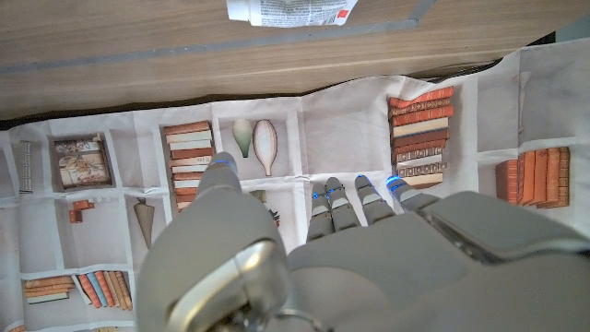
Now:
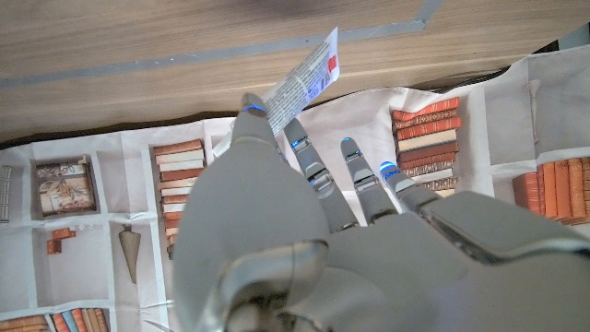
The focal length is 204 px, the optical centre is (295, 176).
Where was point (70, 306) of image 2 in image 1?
[93, 269]
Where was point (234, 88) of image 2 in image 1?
[241, 73]
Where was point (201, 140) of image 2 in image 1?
[209, 122]
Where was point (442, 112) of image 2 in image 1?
[437, 100]
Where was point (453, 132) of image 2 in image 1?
[445, 120]
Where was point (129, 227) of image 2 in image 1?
[143, 200]
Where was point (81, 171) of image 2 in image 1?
[96, 147]
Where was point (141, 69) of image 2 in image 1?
[157, 56]
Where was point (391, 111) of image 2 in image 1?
[388, 98]
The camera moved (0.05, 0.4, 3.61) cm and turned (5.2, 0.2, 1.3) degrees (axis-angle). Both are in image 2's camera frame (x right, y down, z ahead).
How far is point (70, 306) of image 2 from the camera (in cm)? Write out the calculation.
Same point in image 1: (93, 269)
Lens distortion: small, but non-square pixels can throw off triangulation
Depth ≈ 51.4 cm
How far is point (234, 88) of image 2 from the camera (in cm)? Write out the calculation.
Same point in image 1: (241, 73)
Lens distortion: small, but non-square pixels can throw off triangulation
Depth ≈ 34.3 cm
